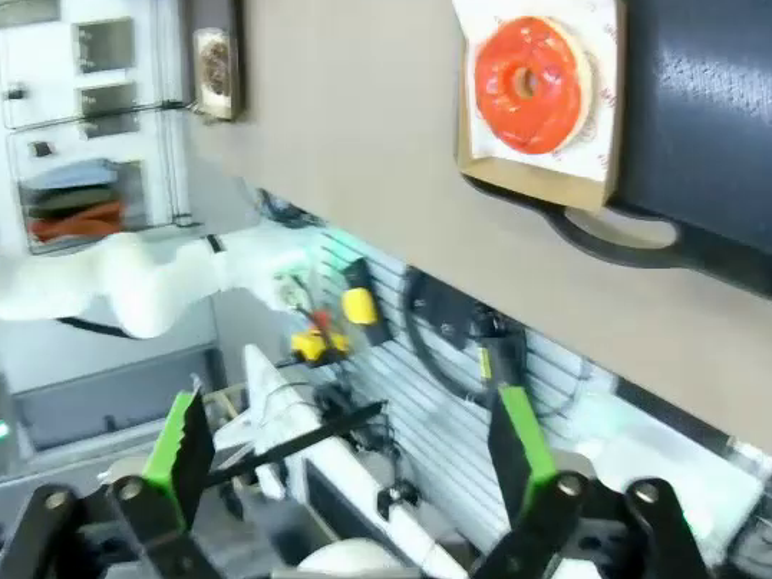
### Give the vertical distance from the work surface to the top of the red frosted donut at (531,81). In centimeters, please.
4.2

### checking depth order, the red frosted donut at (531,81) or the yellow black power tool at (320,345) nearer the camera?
red frosted donut

